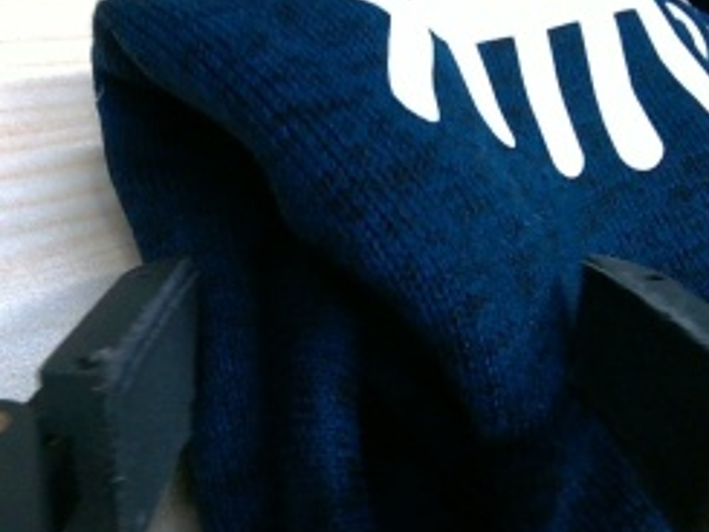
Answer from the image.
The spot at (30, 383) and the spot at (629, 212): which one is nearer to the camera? the spot at (30, 383)
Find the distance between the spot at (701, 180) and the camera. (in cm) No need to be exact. roughly 14 cm
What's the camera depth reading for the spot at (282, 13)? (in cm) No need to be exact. roughly 10 cm
